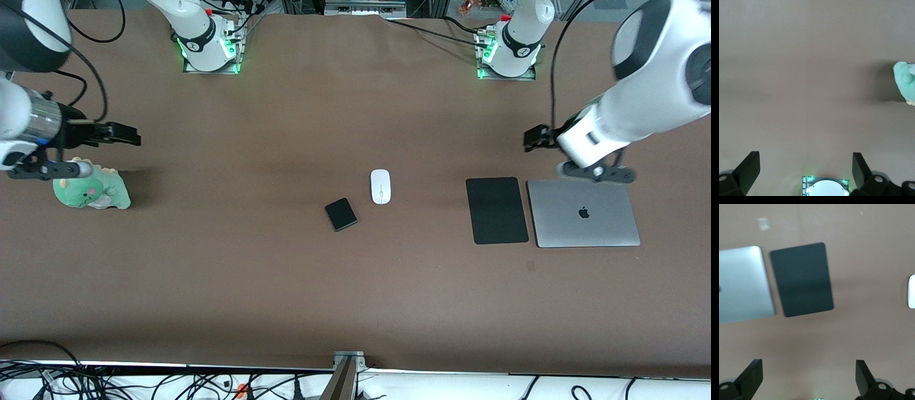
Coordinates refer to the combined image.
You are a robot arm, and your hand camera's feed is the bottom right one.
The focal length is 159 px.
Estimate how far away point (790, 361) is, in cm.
56.8
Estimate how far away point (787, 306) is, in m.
0.50
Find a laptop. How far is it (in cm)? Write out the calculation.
Location: (726, 291)
Endpoints: (722, 250), (732, 321)
Size in pixels = sqrt((732 - 722)**2 + (321 - 250)**2) = 72 px
Actual size ~ 21.3 cm
Distance from the camera = focal length * actual size / size in pixels = 159 * 21.3 / 72 = 47.0 cm
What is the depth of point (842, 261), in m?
0.47
